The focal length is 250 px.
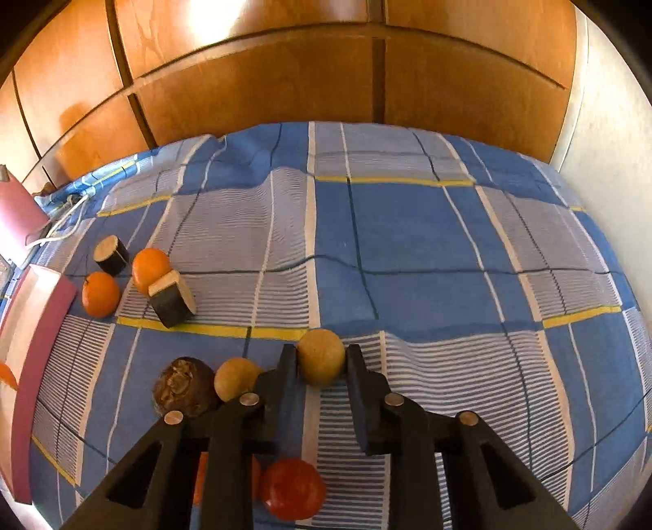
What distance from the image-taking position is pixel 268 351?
137 mm

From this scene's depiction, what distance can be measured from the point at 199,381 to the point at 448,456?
0.113m

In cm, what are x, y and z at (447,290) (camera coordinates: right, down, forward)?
(8.3, 0.4, 15.1)

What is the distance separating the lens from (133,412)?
112 mm

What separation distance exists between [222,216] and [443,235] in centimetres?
18.9

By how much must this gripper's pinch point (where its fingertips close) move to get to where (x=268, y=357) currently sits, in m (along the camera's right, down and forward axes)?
(-0.030, 0.005, 0.006)

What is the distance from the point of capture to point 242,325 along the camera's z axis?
0.487ft

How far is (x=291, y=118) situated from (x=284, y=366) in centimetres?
35.2

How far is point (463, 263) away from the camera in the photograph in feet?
0.530

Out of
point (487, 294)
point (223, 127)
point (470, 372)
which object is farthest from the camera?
point (223, 127)

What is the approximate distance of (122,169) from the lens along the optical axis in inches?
12.69

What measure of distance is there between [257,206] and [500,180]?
269 millimetres

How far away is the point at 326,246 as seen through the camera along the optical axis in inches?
6.31

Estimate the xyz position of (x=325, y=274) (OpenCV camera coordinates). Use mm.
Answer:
(3, -5, 147)

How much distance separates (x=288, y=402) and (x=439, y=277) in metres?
0.129

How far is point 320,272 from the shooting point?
0.148 meters

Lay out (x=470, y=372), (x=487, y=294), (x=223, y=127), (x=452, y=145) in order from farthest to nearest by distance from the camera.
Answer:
1. (x=223, y=127)
2. (x=452, y=145)
3. (x=487, y=294)
4. (x=470, y=372)

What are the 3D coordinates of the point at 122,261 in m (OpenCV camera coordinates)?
(-0.192, -0.022, 0.186)

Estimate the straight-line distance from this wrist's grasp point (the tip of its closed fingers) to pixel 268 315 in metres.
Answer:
0.043

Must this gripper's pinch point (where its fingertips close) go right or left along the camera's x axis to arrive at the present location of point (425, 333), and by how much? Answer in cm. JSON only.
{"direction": "right", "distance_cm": 6.0}

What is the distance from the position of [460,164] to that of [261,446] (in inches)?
12.02

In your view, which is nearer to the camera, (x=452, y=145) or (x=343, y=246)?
(x=343, y=246)

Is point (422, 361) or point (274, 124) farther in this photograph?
point (274, 124)

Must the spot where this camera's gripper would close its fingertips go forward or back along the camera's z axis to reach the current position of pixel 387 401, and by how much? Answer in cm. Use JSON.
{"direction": "back", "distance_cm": 5.9}

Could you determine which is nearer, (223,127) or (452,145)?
(452,145)

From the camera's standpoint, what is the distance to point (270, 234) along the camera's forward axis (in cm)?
18.7

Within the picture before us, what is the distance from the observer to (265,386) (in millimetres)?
79
